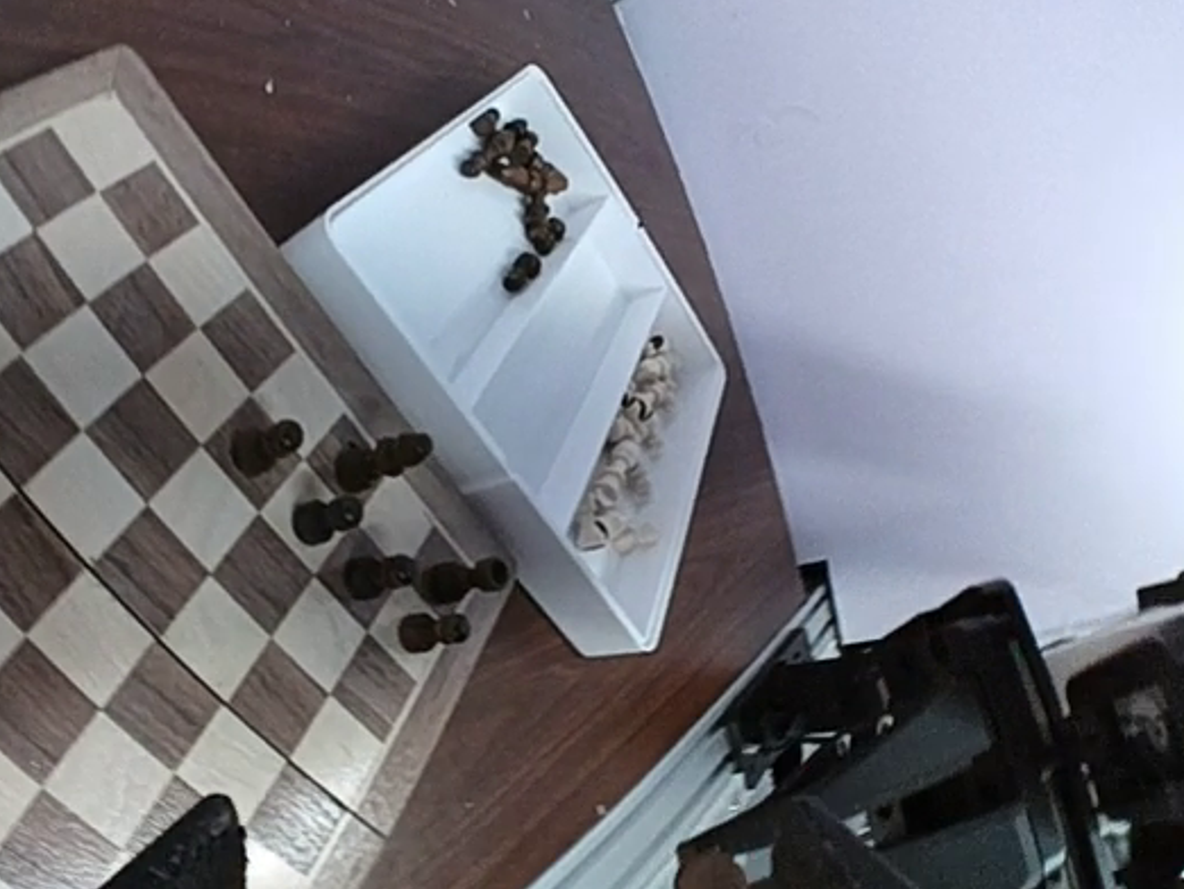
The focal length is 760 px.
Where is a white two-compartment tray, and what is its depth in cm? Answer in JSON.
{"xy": [475, 359], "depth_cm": 39.0}
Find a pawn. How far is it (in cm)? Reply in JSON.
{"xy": [425, 631], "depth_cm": 28.2}
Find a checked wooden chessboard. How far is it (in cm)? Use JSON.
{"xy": [46, 629], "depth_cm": 18.5}
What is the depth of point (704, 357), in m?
0.565
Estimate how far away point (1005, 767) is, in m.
0.144
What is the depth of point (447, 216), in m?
0.411
